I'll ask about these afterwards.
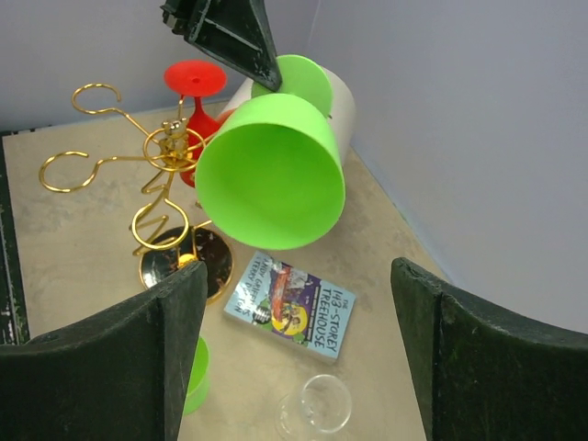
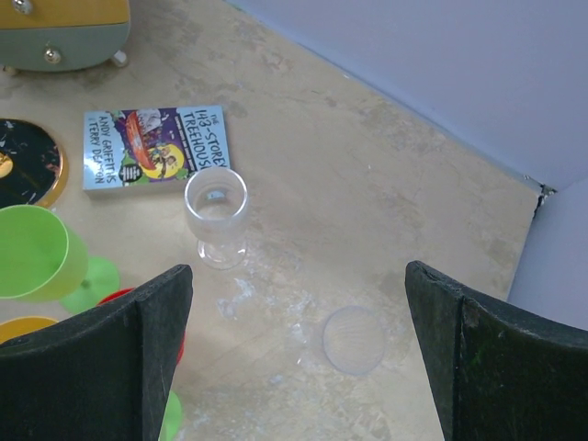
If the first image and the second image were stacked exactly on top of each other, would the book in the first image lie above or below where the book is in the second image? Below.
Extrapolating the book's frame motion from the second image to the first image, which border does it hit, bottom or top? Bottom.
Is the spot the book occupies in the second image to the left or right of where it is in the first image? Left.
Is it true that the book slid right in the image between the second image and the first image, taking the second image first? Yes.
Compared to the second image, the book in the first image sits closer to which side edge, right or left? Right.
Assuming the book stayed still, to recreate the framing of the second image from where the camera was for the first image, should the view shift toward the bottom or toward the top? Toward the bottom.
